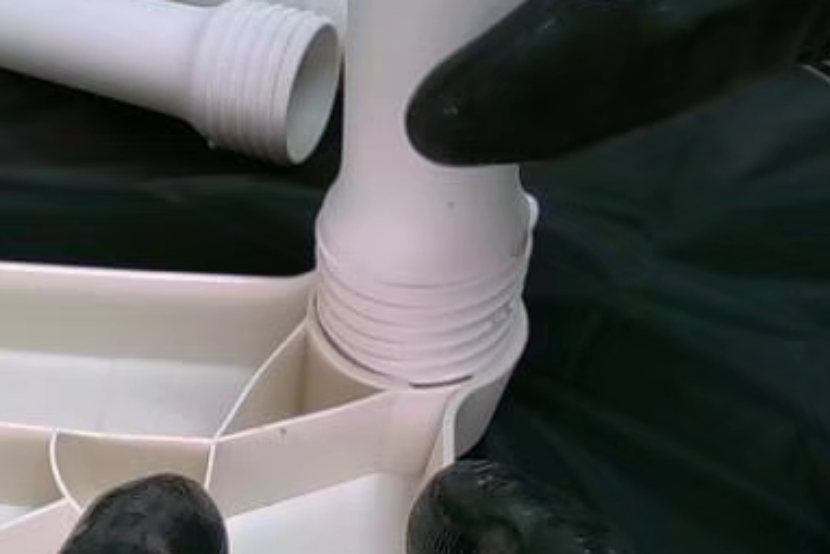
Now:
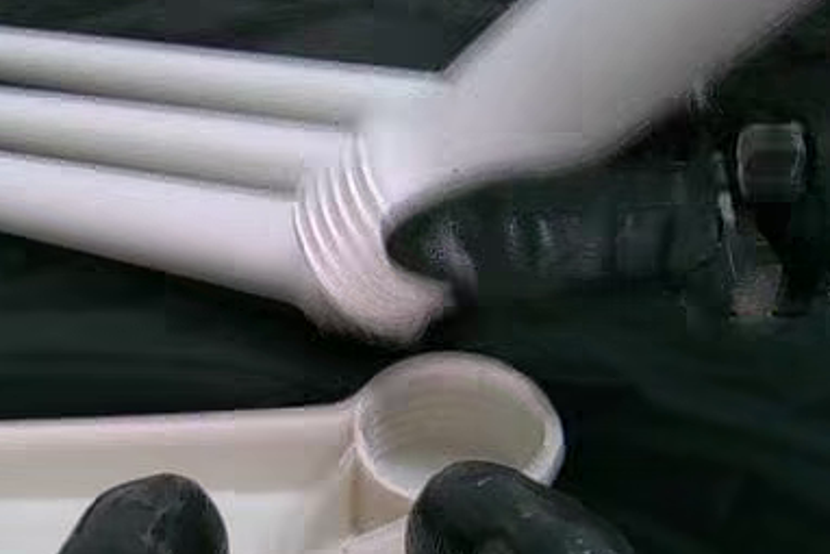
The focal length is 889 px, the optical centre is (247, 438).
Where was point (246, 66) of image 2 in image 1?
out of view
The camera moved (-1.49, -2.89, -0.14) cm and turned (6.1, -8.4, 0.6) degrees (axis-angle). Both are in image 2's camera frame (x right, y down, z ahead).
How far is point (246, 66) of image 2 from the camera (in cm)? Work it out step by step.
Same point in image 1: out of view, so can't triangulate
Depth by eye ≈ 37.5 cm
